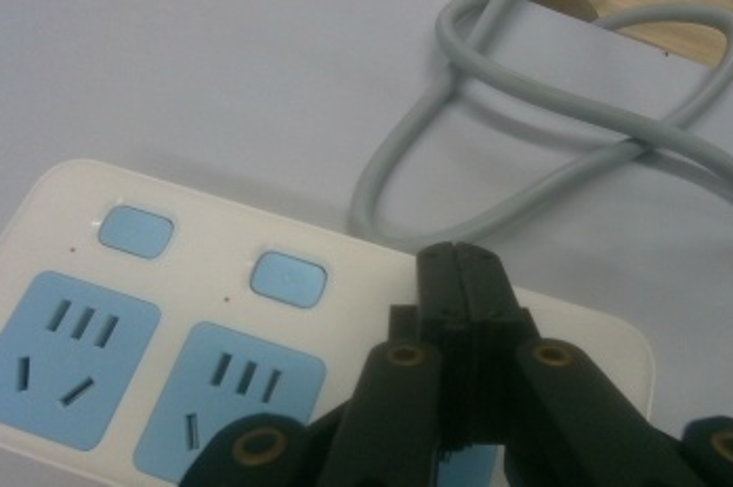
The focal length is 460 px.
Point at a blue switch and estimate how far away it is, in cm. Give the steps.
Location: (137, 231)
Endpoints: (129, 253), (142, 211)
Apparent span = √((142 − 129)² + (253 − 211)²) = 44 px
True span ≈ 1.1 cm
Distance from the camera = focal length × true span ÷ apparent span = 460 × 1.1 ÷ 44 = 11.5 cm
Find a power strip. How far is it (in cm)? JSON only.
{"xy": [177, 311], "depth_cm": 11.0}
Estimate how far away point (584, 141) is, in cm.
16.2
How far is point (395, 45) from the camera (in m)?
0.173
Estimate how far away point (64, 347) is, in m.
0.106
